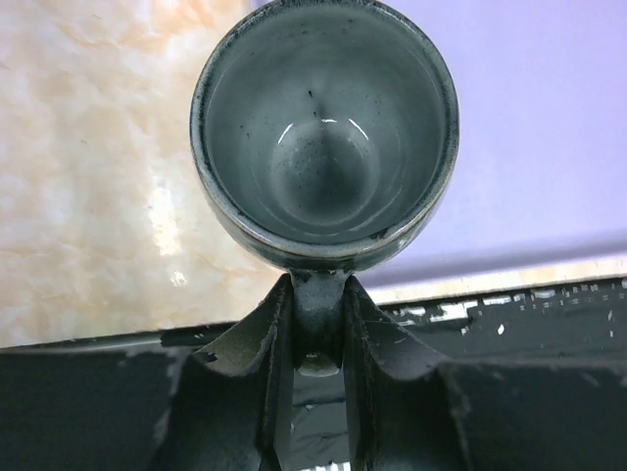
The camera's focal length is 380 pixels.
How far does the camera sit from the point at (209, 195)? ~0.108 m
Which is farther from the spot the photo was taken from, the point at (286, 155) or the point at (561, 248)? The point at (561, 248)
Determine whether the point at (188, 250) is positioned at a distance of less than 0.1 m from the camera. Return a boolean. False
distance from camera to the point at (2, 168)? ~0.248 m
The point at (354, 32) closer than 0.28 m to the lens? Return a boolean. True
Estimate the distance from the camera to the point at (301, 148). ~0.144 m
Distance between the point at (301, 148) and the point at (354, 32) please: ~0.043 m
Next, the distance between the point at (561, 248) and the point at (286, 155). ~0.215 m
